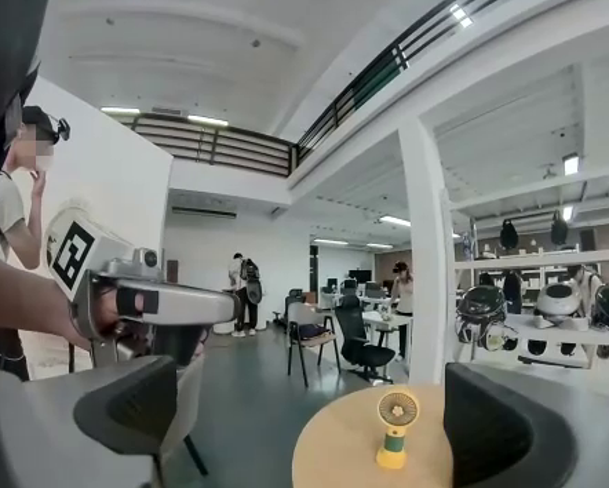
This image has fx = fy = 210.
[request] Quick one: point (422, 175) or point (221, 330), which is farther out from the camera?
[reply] point (221, 330)
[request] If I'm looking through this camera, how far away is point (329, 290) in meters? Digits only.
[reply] 4.46
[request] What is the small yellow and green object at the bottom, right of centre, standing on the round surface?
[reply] A small portable fan
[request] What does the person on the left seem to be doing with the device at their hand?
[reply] Operating a hand-held gripper
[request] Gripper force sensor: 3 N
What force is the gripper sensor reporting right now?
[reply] The gripper force sensor is reporting 3 N.
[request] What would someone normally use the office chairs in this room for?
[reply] Sitting on
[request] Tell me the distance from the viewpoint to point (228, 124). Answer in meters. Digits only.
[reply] 3.37
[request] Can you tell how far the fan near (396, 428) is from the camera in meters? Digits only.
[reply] 0.28
